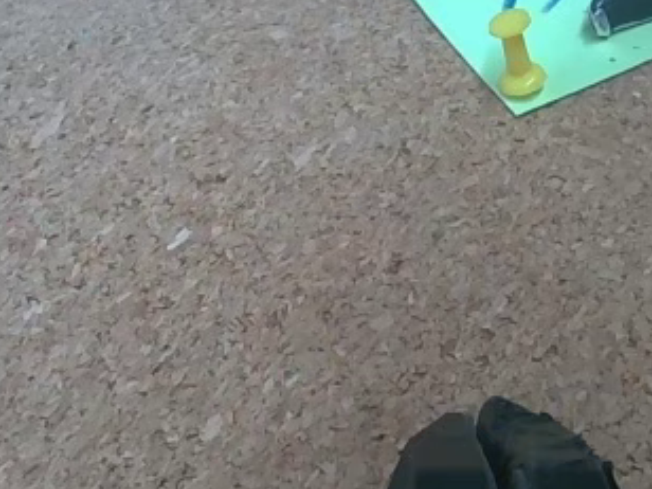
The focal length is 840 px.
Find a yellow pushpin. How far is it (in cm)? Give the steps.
Position in the image: (523, 77)
Endpoints: (509, 9), (525, 96)
Apparent size = √((525 - 509)² + (96 - 9)²) = 88 px
True size ≈ 1.4 cm
Distance from the camera = focal length · true size / apparent size = 840 · 1.4 / 88 = 13.4 cm
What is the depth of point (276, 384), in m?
0.114
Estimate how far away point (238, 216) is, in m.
0.132
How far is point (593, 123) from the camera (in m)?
0.137
